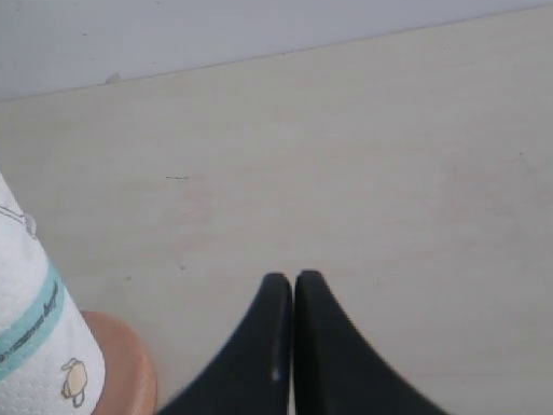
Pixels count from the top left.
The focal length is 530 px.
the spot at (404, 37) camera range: 634 mm.
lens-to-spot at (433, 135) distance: 461 mm.
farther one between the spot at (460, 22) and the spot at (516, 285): The spot at (460, 22).
